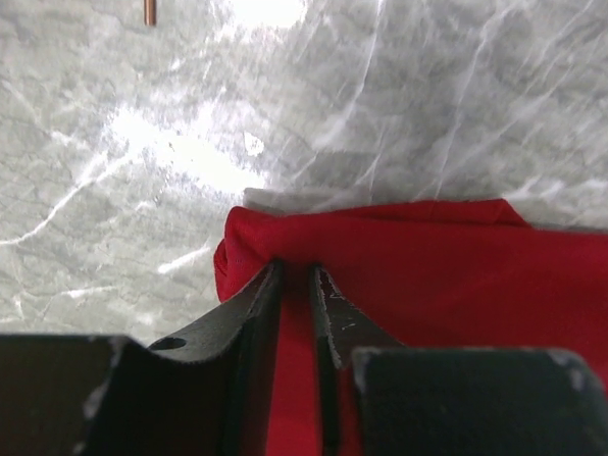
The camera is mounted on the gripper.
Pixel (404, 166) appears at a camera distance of 14 cm.
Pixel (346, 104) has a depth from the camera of 13 cm.
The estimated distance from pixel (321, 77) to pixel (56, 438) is 12 cm.
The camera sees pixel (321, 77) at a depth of 13 cm.
